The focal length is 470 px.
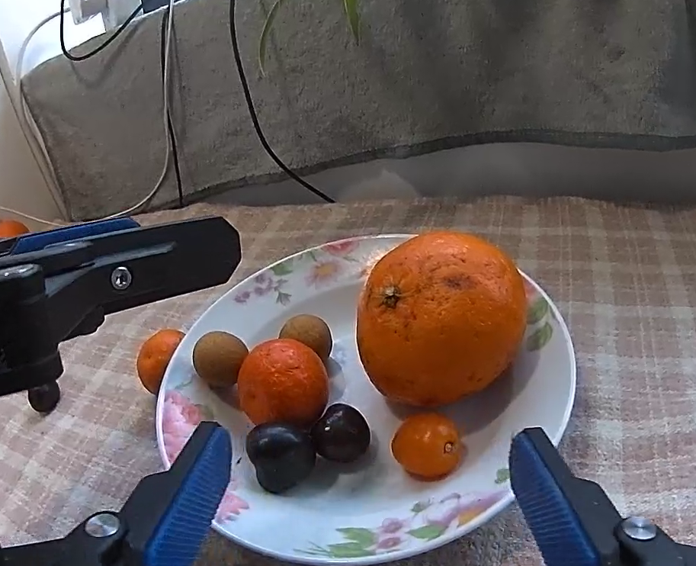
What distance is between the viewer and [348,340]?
0.781 feet

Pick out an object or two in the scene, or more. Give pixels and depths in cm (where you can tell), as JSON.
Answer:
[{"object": "kumquat", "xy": [427, 445], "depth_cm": 16.1}, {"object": "white floral plate", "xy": [364, 531], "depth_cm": 13.7}, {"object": "dark small fruit", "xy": [46, 397]}, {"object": "small mandarin", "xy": [158, 359], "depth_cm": 22.5}]

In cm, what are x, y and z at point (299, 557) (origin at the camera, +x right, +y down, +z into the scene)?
(-1.6, 8.3, 12.5)

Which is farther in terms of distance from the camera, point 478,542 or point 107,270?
point 478,542

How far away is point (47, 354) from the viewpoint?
66 millimetres

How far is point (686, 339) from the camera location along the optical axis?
19.5cm

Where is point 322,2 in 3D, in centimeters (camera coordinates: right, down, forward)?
(-2.0, -20.7, 30.2)

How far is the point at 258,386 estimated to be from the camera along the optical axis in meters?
0.181

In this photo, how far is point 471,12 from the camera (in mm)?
279

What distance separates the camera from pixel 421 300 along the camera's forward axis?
16.5 cm

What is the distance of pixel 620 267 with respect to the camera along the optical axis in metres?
0.249

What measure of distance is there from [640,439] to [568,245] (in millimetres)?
147

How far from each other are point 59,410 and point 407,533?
0.235 m

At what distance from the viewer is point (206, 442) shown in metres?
0.099

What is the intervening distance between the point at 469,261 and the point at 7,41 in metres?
0.592

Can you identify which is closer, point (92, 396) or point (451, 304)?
point (451, 304)

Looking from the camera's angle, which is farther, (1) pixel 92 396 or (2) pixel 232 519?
(1) pixel 92 396

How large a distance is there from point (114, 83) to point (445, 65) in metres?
0.310
